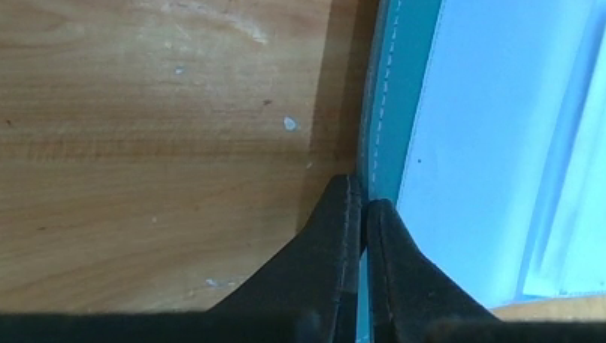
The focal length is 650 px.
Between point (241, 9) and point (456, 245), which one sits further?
point (456, 245)

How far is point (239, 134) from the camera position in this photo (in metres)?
0.144

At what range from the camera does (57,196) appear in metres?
0.131

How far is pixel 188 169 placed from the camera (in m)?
0.141

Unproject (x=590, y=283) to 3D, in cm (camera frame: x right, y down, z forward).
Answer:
(8.6, 3.4, 18.9)

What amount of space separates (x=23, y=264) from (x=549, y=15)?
128mm

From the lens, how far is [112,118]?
0.131 metres

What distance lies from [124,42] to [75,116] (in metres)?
0.017

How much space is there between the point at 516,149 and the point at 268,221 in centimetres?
6.5

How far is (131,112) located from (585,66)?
113 millimetres

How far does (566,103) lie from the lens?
16.3cm

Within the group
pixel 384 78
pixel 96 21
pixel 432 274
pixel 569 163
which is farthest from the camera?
pixel 569 163

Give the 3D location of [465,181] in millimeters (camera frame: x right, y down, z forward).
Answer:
(40, 2, 158)

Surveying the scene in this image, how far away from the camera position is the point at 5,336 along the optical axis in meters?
0.036

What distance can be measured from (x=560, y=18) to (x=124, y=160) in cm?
10.7

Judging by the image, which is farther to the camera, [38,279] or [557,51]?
[557,51]

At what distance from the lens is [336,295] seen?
0.291 ft

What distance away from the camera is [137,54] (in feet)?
0.423

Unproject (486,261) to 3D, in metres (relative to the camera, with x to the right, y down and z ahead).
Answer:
(0.049, 0.024, 0.169)

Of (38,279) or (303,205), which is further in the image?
(303,205)

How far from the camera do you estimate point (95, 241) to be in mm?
137

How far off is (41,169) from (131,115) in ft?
0.063

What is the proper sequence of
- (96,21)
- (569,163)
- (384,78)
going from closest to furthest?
(96,21) → (384,78) → (569,163)
